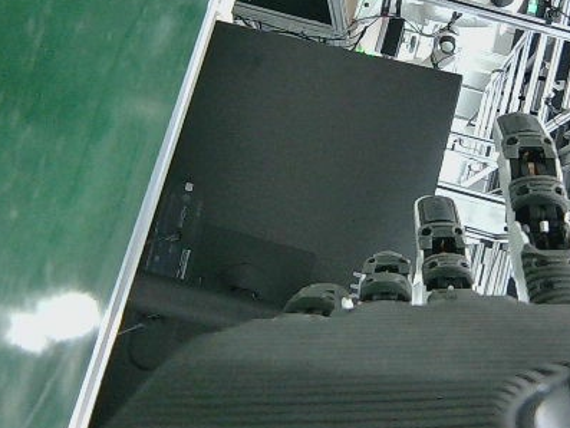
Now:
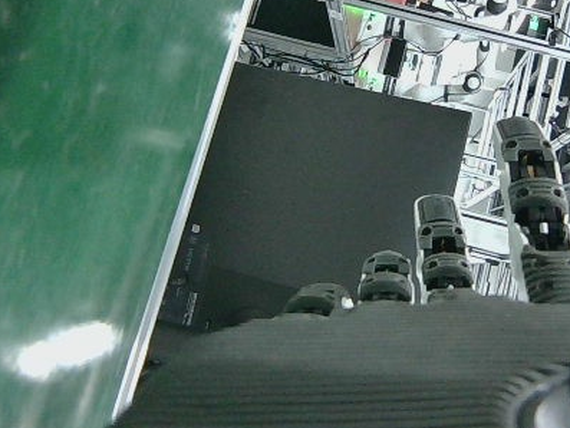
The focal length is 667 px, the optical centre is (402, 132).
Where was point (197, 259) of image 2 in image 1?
[190, 217]
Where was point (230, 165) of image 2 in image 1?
[223, 125]
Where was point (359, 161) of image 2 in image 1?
[351, 122]
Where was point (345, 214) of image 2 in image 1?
[336, 174]
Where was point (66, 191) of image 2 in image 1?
[57, 77]
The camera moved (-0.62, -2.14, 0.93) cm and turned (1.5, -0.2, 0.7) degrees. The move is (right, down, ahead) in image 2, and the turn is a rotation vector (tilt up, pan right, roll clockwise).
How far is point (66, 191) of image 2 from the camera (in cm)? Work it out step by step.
Same point in image 1: (57, 77)
Lens distortion: small
With the camera's turn undone = (57, 77) rotated by (-1.5, 0.2, -0.7) degrees = (60, 99)
Shift in y = 99 − 191 = -92 px
Pixels from centre = 99 − 132 = -33 px
Depth = (focal length × move down − pixels from centre × move ahead) / shift = (667 × (-2.14) − (-33) × 0.93) / (-92) = (-1427.38 − (-30.69)) / (-92) = -1396.69 / (-92) = 15.2 cm
